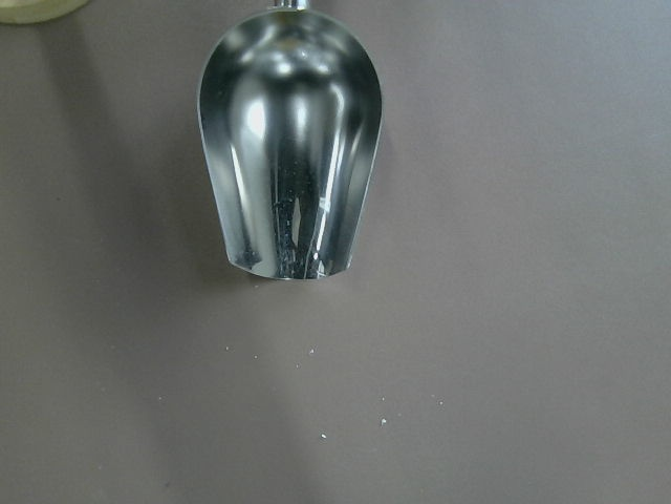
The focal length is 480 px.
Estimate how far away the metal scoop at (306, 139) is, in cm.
25.8
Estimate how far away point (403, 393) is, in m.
0.31
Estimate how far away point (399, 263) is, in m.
0.30
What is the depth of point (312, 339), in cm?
30.5
